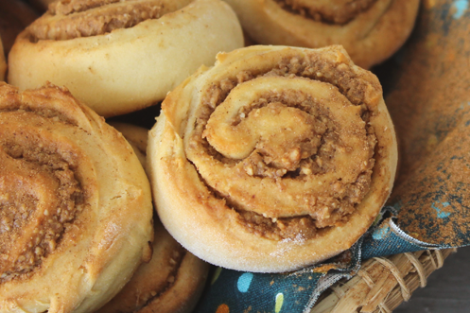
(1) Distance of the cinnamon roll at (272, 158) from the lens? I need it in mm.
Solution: 308 millimetres or so.
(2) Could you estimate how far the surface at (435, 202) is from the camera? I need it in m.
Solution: 0.322 metres or so.
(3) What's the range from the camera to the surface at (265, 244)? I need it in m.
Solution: Close to 0.305 metres.
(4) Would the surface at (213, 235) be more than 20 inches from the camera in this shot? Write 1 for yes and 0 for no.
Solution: 0
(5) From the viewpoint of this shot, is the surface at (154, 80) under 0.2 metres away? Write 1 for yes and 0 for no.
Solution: 0
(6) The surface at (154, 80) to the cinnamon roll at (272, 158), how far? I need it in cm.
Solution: Just about 5.1 centimetres.
